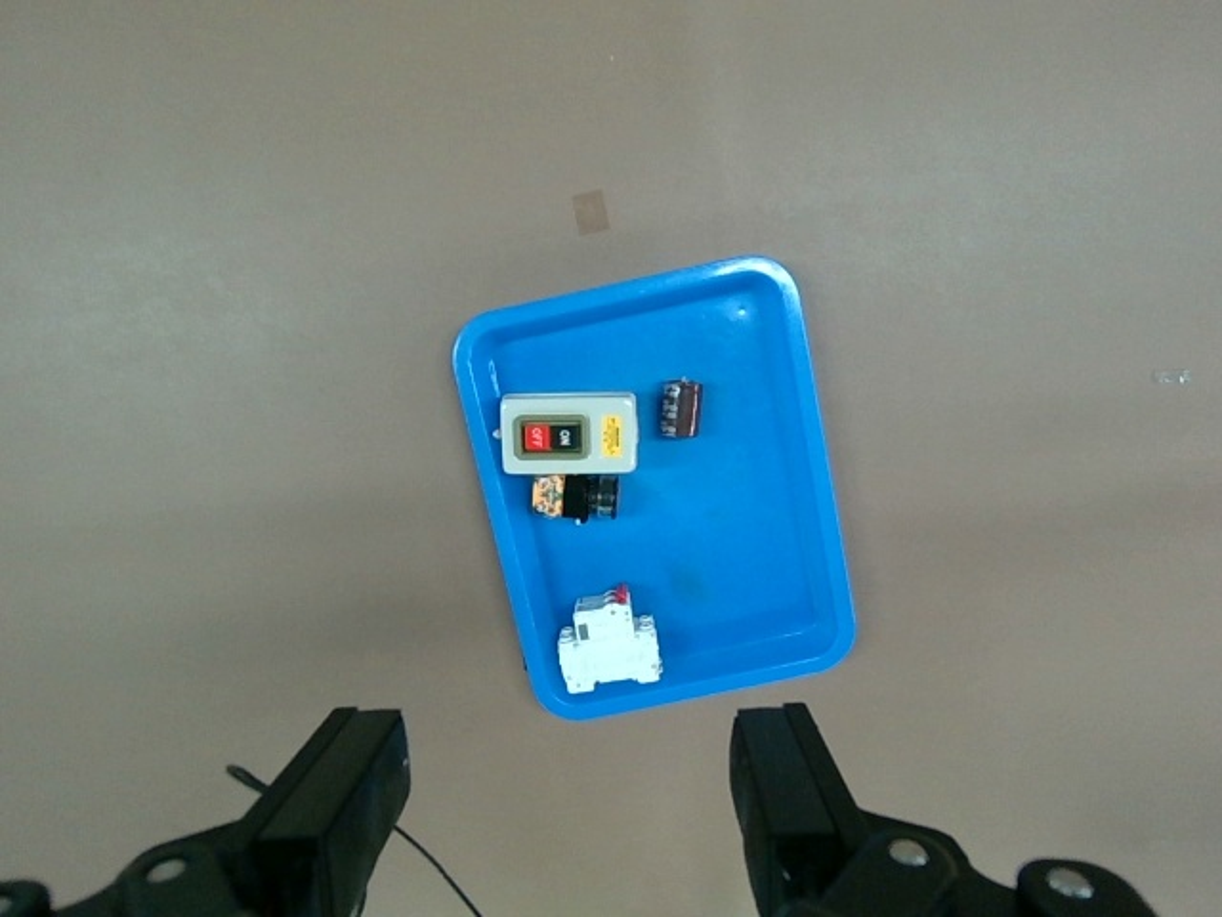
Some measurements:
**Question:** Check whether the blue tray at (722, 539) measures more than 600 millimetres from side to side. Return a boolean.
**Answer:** false

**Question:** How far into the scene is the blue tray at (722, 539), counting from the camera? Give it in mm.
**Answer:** 603 millimetres

